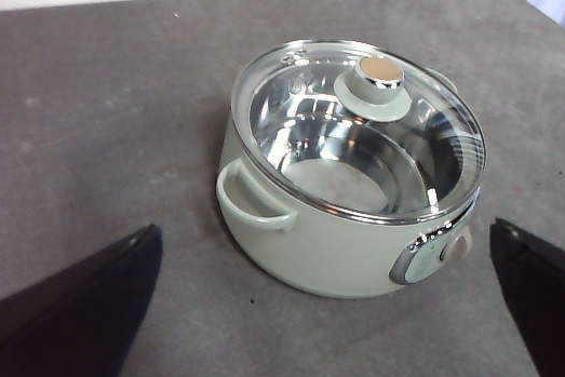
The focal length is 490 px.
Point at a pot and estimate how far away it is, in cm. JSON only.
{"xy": [330, 252], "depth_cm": 39.5}
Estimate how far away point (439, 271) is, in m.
0.517
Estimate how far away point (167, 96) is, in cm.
62.1
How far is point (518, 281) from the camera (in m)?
0.116
